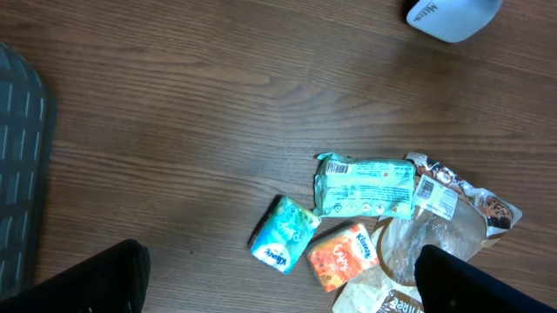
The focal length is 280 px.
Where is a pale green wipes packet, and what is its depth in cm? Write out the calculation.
Pixel: (364, 188)
Endpoints: (315, 184), (413, 187)
Apparent size = sqrt((413 - 315)**2 + (187 - 184)**2) = 98 px
Actual size ~ 11.5 cm
Distance = focal length * actual size / apparent size = 280 * 11.5 / 98 = 32.9 cm
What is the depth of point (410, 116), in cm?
37.3
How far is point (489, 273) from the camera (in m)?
0.389
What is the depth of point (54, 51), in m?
0.302
